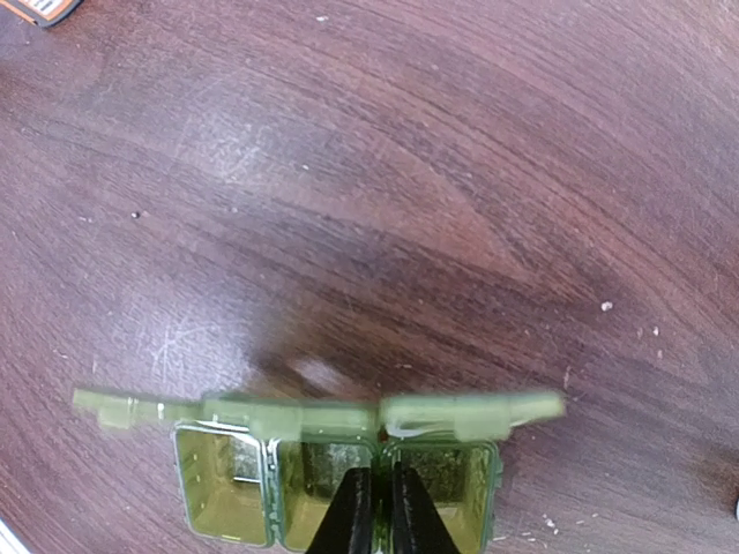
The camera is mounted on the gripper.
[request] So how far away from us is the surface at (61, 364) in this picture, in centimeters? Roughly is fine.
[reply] Maybe 12 centimeters.
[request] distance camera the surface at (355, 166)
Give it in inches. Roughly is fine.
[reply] That's 4 inches.
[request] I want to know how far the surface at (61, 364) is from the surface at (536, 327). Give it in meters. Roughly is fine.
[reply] Roughly 0.18 meters in a straight line.
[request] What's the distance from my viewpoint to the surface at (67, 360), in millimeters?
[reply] The surface at (67, 360) sits about 121 millimeters away.
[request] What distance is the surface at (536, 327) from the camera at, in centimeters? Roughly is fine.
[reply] I'd say 11 centimeters.
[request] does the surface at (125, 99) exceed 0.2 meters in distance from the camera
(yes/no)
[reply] No.
